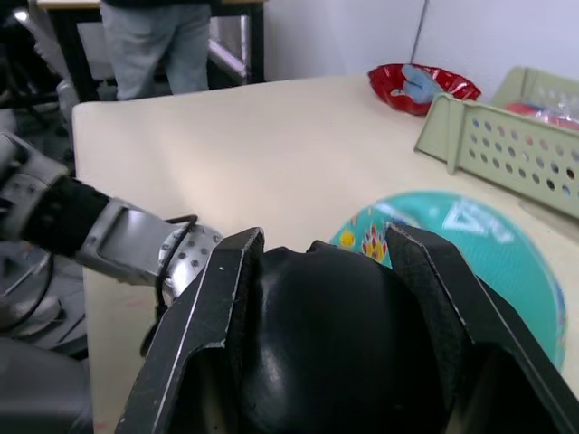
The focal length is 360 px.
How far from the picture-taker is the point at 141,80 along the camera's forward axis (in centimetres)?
126.9

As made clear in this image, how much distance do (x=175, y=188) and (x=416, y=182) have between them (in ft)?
1.170

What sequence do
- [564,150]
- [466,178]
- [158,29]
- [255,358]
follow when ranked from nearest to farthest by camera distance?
[255,358], [564,150], [466,178], [158,29]

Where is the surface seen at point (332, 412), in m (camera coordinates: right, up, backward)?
(0.008, -0.036, -0.062)

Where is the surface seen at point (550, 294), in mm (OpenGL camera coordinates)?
(157, -50, -207)

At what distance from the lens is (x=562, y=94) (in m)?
0.598

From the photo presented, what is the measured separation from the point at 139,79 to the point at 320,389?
4.640 ft

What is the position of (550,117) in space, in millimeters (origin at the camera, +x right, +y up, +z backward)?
(349, 125, -461)

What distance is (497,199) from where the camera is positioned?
502 millimetres

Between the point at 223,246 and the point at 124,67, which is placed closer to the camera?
the point at 223,246

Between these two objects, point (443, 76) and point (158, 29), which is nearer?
point (443, 76)

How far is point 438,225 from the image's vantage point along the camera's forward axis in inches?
8.80

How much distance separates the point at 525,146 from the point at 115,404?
55.2 centimetres

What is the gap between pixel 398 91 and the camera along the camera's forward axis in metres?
0.777

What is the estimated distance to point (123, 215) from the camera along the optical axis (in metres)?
0.292

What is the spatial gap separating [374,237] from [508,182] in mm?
349

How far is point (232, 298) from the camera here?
0.219ft

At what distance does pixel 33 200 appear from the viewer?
25.7 cm

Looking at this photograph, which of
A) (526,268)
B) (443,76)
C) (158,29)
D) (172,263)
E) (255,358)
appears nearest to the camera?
(255,358)

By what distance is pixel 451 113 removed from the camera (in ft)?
1.701

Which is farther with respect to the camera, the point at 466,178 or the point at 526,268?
the point at 466,178

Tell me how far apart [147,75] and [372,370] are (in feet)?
4.639

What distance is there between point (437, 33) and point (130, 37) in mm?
941
